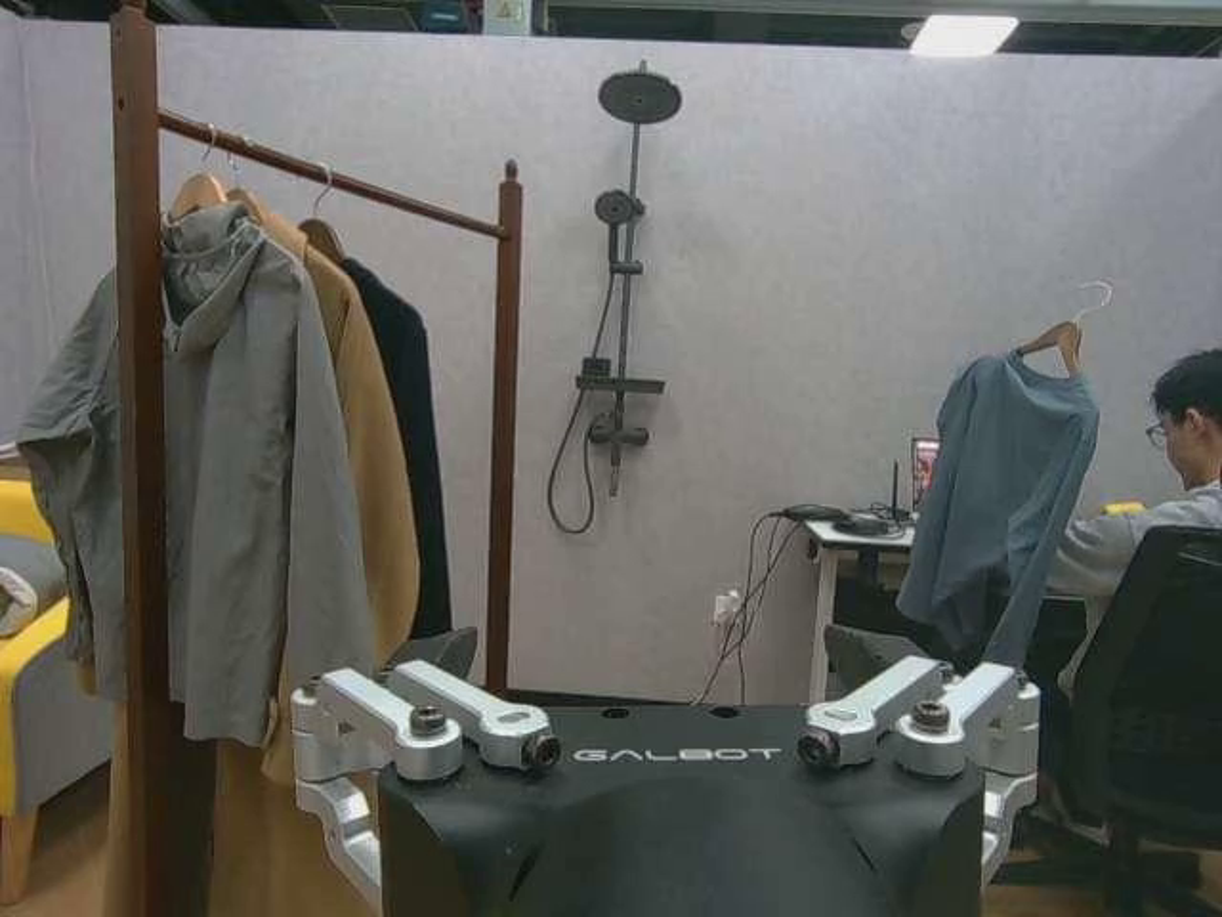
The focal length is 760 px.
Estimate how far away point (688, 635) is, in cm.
253.5
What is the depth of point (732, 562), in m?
2.502
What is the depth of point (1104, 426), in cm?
235.5
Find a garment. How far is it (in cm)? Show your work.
Location: (1016, 428)
Endpoints: (947, 641), (1036, 372)
Size in the image = √((1036 − 947)² + (641 − 372)²) = 283 px
Actual size ≈ 55.1 cm
Distance = focal length × actual size ÷ size in the image = 760 × 55.1 ÷ 283 = 148.0 cm
